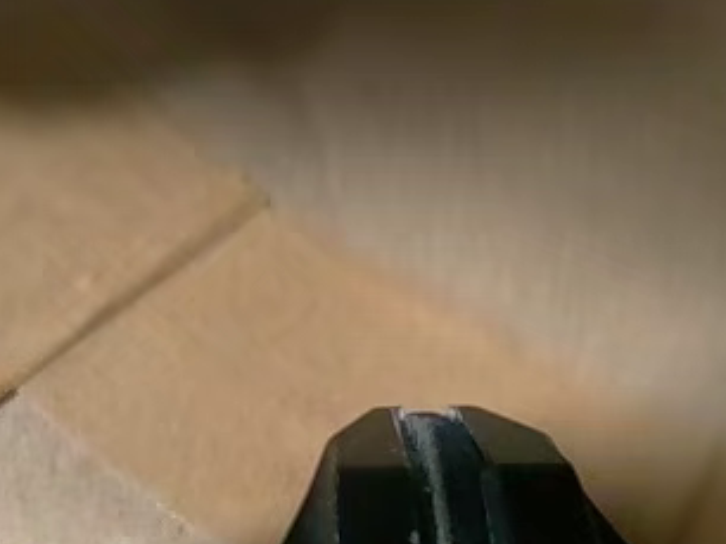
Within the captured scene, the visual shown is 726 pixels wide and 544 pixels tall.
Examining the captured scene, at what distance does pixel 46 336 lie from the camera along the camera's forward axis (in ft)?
0.343

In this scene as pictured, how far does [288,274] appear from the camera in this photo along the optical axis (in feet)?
0.386

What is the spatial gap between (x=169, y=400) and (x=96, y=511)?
15 millimetres

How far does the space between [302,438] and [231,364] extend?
12 millimetres

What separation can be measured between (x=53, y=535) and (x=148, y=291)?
0.102ft

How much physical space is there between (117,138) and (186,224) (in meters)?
0.016

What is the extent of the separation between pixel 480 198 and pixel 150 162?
0.043 metres

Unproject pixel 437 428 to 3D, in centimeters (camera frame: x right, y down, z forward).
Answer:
(0.6, 1.3, 7.7)

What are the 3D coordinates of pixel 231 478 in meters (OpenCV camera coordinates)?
(-0.014, 0.022, 0.097)

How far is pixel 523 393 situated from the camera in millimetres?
118

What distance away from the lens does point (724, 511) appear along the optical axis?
3.98 inches

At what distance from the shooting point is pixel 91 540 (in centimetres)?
9.3

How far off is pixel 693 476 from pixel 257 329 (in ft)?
0.172

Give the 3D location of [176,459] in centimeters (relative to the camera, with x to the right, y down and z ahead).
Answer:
(-2.0, 2.0, 9.8)

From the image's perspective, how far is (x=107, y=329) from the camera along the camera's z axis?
0.351ft

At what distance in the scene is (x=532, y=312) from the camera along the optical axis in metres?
0.120

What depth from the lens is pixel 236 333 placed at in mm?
110

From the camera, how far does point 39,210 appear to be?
114 millimetres
